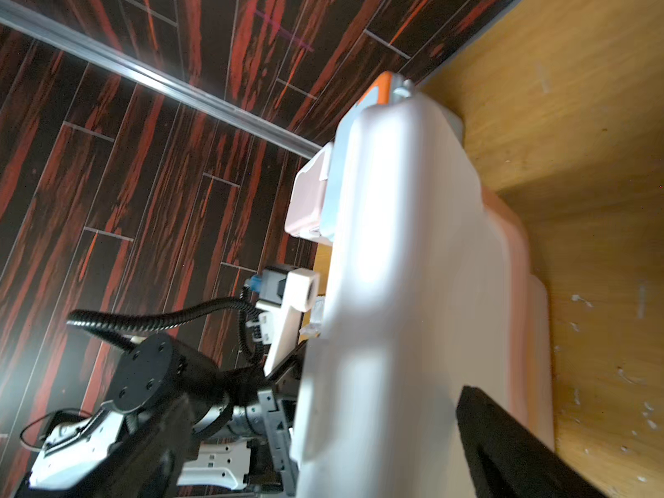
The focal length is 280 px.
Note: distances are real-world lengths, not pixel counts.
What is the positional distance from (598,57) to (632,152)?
0.116 metres

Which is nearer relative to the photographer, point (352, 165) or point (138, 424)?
point (352, 165)

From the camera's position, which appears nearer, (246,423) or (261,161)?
(246,423)

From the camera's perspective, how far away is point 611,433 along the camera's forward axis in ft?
0.736

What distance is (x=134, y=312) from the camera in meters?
0.721

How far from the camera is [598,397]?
236 millimetres

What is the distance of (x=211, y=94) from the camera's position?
0.784 metres

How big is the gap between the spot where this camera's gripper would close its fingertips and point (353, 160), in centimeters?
8.8

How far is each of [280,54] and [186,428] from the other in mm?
682

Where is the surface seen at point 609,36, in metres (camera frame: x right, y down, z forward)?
(0.283, -0.203, 0.295)

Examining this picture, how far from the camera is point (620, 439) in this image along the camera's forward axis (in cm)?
21.9

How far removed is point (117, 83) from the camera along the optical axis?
2.413 ft

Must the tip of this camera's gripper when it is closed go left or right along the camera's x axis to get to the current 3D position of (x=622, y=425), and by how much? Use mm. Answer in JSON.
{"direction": "right", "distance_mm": 222}

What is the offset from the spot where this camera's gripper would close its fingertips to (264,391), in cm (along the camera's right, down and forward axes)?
(-4.9, 5.3, 11.8)

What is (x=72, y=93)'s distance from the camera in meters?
0.690

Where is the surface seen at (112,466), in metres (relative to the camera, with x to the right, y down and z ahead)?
(-0.054, 0.050, 0.067)

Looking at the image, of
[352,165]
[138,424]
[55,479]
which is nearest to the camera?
[352,165]

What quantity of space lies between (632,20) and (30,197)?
1087mm

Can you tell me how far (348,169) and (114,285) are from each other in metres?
0.831

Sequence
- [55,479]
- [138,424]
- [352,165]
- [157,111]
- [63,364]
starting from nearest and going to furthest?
[352,165] < [138,424] < [55,479] < [63,364] < [157,111]

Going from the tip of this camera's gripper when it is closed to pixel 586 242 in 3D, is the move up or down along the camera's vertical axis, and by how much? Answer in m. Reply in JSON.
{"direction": "up", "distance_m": 0.056}

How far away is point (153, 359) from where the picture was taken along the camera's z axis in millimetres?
210

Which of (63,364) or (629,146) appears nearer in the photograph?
(629,146)

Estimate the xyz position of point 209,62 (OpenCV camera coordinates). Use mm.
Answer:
(-299, -423, 662)

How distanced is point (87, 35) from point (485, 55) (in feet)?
2.953

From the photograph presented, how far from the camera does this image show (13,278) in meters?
0.618

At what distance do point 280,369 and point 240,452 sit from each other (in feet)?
1.266
